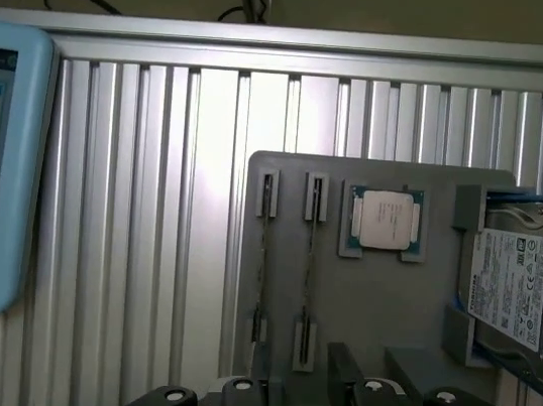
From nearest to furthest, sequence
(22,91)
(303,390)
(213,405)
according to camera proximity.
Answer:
(213,405), (22,91), (303,390)

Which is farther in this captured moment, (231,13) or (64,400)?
(231,13)

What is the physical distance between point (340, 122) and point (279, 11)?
988mm

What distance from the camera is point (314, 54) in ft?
1.051

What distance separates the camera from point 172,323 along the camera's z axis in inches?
12.50

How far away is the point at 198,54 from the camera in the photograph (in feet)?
1.031

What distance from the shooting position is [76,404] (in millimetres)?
315

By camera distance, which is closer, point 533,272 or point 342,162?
point 533,272

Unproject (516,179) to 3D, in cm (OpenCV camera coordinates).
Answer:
(19.2, -1.8, 31.0)

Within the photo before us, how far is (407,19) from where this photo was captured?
1170mm

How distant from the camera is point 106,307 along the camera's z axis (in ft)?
1.038

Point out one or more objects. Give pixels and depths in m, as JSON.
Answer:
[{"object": "ram", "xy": [263, 261], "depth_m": 0.306}, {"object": "hard drive", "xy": [522, 291], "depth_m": 0.226}, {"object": "counter", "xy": [147, 212], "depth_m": 0.315}, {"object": "tray", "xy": [370, 300], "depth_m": 0.308}, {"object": "processor", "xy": [385, 221], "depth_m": 0.294}]

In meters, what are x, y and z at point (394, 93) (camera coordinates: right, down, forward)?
(0.098, -0.088, 0.319)

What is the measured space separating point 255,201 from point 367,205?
3.32 inches

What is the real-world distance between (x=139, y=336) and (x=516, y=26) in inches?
53.15

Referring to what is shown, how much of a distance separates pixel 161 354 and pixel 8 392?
0.128 metres

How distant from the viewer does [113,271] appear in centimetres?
31.5

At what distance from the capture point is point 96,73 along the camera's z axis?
31.9cm
